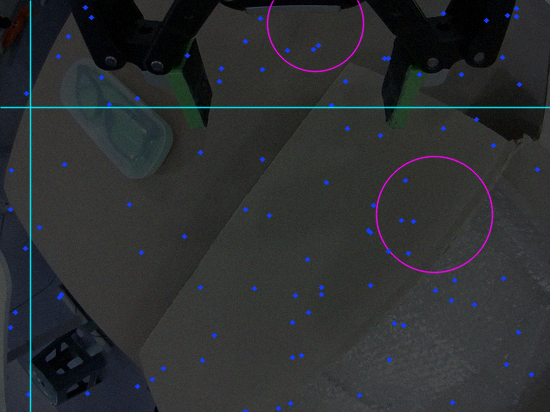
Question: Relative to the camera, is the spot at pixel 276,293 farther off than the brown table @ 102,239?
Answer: No

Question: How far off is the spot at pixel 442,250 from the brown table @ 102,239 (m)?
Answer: 0.320m

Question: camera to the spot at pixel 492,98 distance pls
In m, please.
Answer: 0.200m

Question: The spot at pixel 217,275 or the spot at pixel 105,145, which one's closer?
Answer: The spot at pixel 217,275

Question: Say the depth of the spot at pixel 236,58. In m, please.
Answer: 0.248m

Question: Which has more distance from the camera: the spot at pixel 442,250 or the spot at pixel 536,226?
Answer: The spot at pixel 536,226

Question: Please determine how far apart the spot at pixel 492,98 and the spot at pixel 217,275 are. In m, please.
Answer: 0.263m

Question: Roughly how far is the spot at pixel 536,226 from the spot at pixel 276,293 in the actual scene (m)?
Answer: 0.209m

